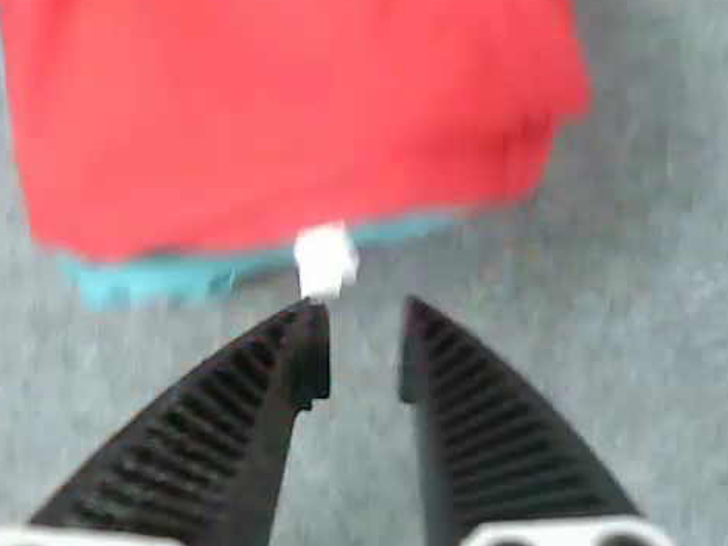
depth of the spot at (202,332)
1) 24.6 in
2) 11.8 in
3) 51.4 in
2

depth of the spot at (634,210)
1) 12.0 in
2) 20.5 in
1

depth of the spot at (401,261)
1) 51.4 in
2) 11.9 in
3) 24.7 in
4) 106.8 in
2

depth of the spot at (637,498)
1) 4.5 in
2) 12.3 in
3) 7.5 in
2

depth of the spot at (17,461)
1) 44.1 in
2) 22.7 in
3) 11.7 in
3

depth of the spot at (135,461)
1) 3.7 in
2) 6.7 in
1

